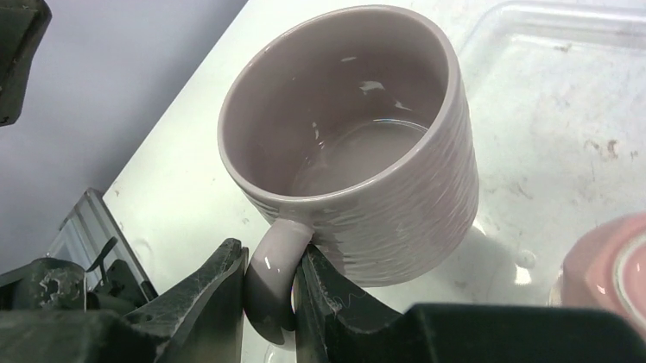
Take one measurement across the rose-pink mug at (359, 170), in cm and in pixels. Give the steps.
True span ≈ 8.8 cm
Edge pixels: (242, 189), (473, 153)
Apparent span = √((473 - 242)² + (189 - 153)²) = 234 px
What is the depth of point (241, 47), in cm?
55.3
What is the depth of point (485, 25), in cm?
34.3
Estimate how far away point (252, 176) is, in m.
0.158
